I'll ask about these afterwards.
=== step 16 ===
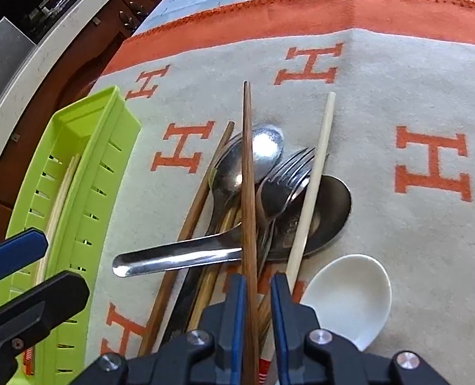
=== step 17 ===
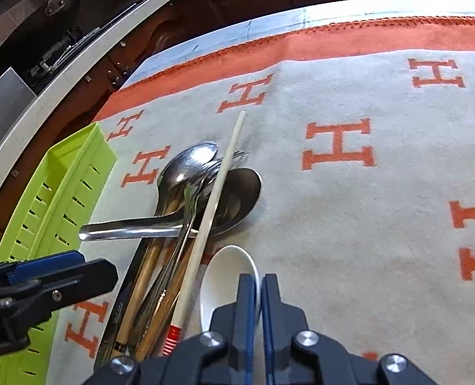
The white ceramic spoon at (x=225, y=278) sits 14 centimetres from the camera.
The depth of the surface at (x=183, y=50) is 45 centimetres.
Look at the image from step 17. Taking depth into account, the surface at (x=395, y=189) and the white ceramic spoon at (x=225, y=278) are 10 centimetres apart.
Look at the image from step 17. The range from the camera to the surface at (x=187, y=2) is 73 centimetres.
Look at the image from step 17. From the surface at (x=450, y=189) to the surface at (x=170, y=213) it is 17 centimetres.
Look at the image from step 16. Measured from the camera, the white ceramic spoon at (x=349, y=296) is 12 centimetres away.
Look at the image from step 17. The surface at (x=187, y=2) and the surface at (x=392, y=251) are 89 centimetres apart.
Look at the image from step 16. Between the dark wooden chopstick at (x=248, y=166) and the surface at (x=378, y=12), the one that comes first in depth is the dark wooden chopstick at (x=248, y=166).
